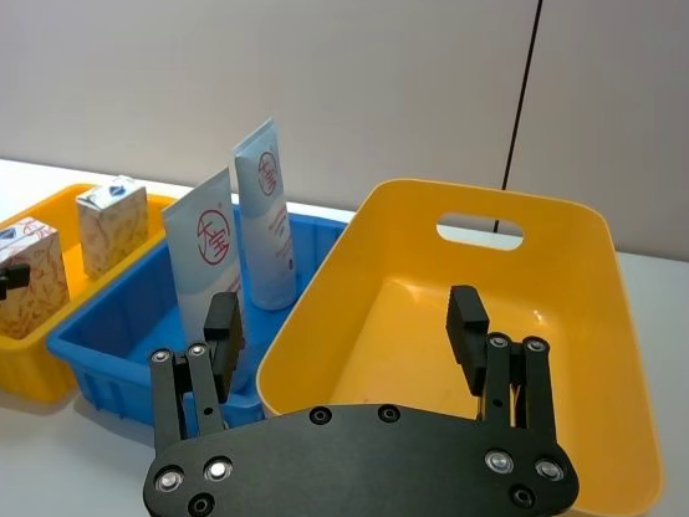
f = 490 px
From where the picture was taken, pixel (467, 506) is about 4.0 inches away.
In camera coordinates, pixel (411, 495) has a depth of 4.1 inches.
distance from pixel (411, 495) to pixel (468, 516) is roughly 0.5 inches
